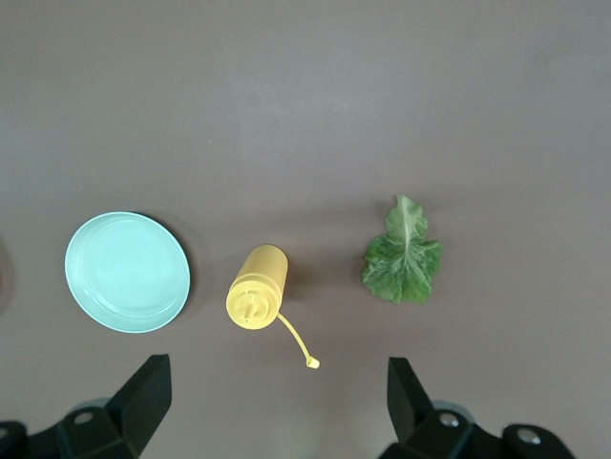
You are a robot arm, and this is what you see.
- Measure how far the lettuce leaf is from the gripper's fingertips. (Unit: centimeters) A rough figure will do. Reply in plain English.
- The distance from the fingertips to the lettuce leaf is 43 cm.
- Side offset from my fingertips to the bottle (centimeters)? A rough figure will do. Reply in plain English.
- Seen from the wrist camera, the bottle is offset from the fingertips by 5 cm left.
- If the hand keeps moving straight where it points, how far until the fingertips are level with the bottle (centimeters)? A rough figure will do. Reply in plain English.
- The along-axis distance from the fingertips to the bottle works out to 25 cm.
